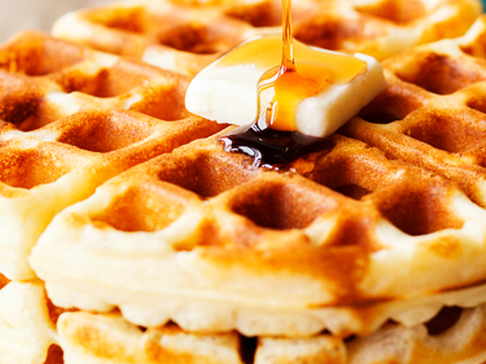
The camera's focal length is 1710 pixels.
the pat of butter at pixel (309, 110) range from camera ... 42 cm
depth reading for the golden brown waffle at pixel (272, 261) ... 38 cm
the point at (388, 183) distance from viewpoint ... 42 cm
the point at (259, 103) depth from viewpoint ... 43 cm
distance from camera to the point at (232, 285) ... 38 cm
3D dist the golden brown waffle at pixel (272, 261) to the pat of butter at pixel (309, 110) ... 5 cm
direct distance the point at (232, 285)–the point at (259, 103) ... 6 cm
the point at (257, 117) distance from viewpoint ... 43 cm
